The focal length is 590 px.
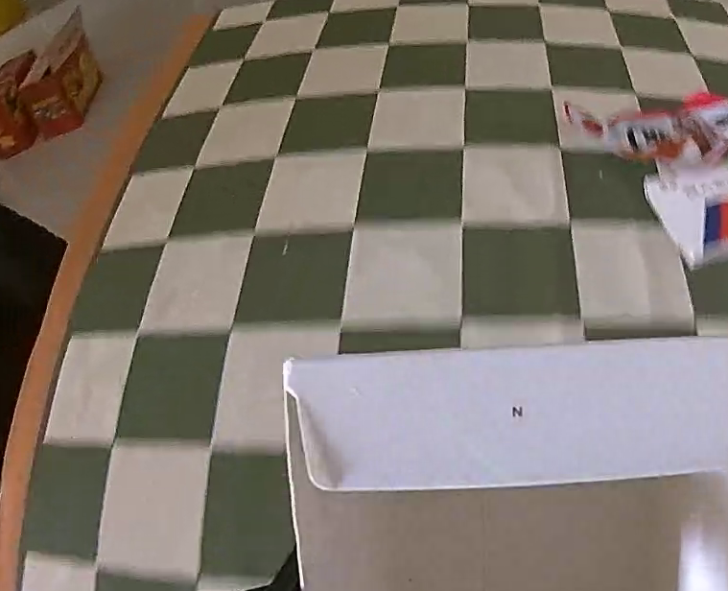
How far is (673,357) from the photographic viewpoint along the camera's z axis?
73mm

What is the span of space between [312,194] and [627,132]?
0.847 ft

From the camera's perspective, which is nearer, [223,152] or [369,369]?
[369,369]

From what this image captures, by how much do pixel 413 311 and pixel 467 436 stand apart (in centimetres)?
29.4

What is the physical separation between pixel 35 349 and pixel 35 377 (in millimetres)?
27

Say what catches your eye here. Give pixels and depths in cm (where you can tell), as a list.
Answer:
- open white box (513,586)
- green-and-white checked cloth (417,183): 43.7 cm

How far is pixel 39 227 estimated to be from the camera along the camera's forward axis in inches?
36.19

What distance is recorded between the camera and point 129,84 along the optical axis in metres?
1.96

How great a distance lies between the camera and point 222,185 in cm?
47.4

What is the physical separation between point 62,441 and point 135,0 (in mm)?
2709

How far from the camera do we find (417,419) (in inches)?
3.24

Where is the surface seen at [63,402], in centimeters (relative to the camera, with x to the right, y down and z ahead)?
(-22.5, 6.7, 38.8)

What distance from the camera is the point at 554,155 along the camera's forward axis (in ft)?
1.43

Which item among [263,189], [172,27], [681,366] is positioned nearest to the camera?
[681,366]

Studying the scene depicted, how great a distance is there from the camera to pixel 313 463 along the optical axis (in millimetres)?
88

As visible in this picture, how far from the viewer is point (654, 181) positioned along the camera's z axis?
40.2cm

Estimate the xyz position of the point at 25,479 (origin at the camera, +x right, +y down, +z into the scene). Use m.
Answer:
(-0.253, 0.116, 0.360)

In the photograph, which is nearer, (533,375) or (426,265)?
(533,375)
